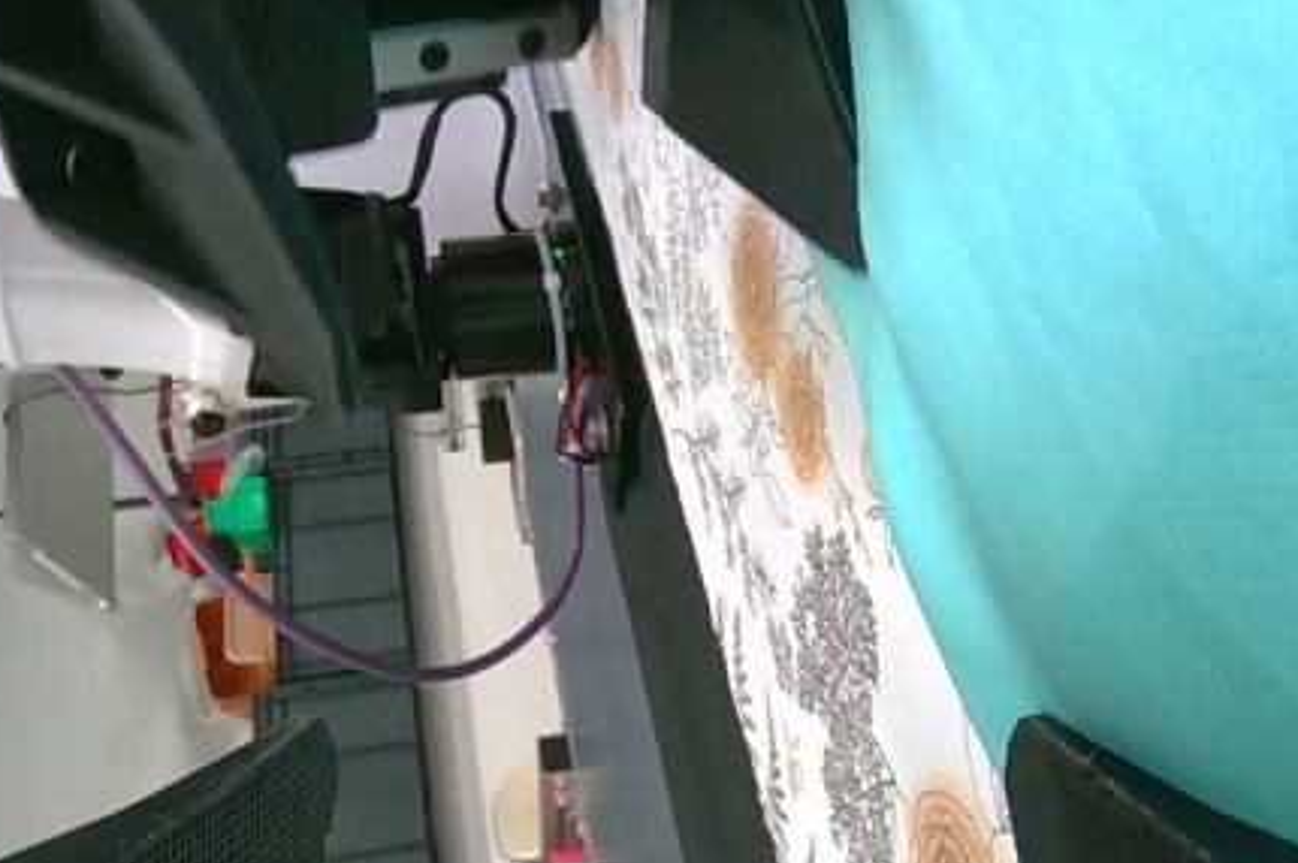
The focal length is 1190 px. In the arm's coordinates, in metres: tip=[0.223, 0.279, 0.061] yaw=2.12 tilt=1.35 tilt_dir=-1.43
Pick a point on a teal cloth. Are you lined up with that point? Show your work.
Teal cloth: pixel (1245, 324)
Where the gripper would land if lowered vertically: (1020, 690)
Error right in the picture ≈ 0.037 m
Error up in the picture ≈ 0.058 m
Picture right, in the arm's axes = (cos(yaw), sin(yaw)) = (cos(2.12), sin(2.12)) = (-0.522, 0.853)
Picture up, in the arm's axes = (-sin(yaw), cos(yaw)) = (-0.853, -0.522)
Move = error right × picture right + error up × picture up = 0.037 × (-0.522, 0.853) + 0.058 × (-0.853, -0.522) = (-0.069, 0.001) m
Goal = tip + move = (0.223, 0.279) + (-0.069, 0.001) = (0.154, 0.280) m
Distance to move = √((-0.069)² + 0.001²) = 0.069 m
Lined up (within 0.02 m)? 0.069 ≥ 0.02, so no
